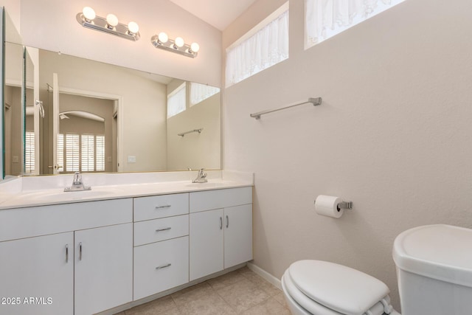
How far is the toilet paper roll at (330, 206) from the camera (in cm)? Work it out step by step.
Opposite edges: (314, 209), (343, 209)
Actual size ≈ 16.9 cm
Apparent size = 343 - 314 = 29 px
Focal length ≈ 220 px
Depth = focal length * actual size / apparent size = 220 * 16.9 / 29 = 128.2 cm
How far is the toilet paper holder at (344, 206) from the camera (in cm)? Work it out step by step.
Opposite edges: (336, 206), (352, 204)
Actual size ≈ 9.5 cm
Apparent size = sqrt((352 - 336)^2 + (206 - 204)^2) = 16 px
Depth = focal length * actual size / apparent size = 220 * 9.5 / 16 = 130.6 cm
